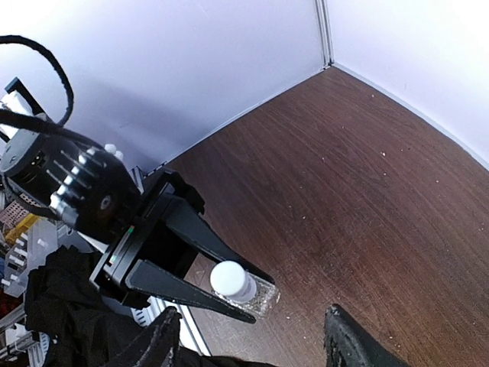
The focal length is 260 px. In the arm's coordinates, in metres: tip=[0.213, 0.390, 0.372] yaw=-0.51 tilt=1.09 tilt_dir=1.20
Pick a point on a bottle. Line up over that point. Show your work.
Bottle: at (245, 290)
Where the gripper would land: (311, 342)
Gap right in the picture ~ -0.009 m
Gap up in the picture ~ 0.019 m
Picture right, in the arm's axes = (cos(yaw), sin(yaw)) = (cos(-0.51), sin(-0.51)) = (0.873, -0.488)
Picture up, in the arm's axes = (-sin(yaw), cos(yaw)) = (0.488, 0.873)
Move = gap right * picture right + gap up * picture up = -0.009 * (0.873, -0.488) + 0.019 * (0.488, 0.873) = (0.001, 0.021) m
Goal = tip + move = (0.213, 0.390) + (0.001, 0.021) = (0.214, 0.411) m
Length of the move = sqrt(0.001**2 + 0.021**2) = 0.021 m
Lined up to begin with (within 0.02 m)? 0.021 >= 0.02, so no
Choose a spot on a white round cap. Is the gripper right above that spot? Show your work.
White round cap: at (228, 274)
Where the gripper would land: (311, 342)
Gap right in the picture ~ -0.016 m
Gap up in the picture ~ 0.025 m
Picture right, in the arm's axes = (cos(yaw), sin(yaw)) = (cos(-0.51), sin(-0.51)) = (0.873, -0.488)
Picture up, in the arm's axes = (-sin(yaw), cos(yaw)) = (0.488, 0.873)
Move = gap right * picture right + gap up * picture up = -0.016 * (0.873, -0.488) + 0.025 * (0.488, 0.873) = (-0.002, 0.030) m
Goal = tip + move = (0.213, 0.390) + (-0.002, 0.030) = (0.211, 0.420) m
Length of the move = sqrt((-0.002)**2 + 0.030**2) = 0.030 m
Lined up (within 0.02 m)? 0.030 >= 0.02, so no
